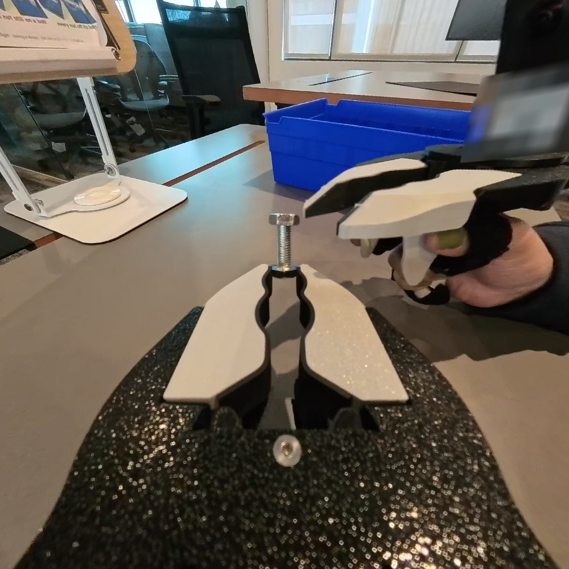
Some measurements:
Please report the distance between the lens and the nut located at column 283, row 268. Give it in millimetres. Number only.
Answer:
126
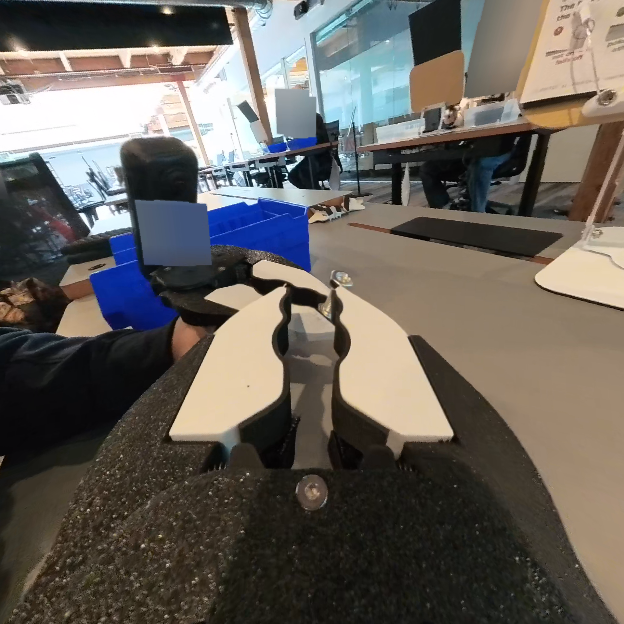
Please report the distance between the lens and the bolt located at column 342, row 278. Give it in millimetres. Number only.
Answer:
153
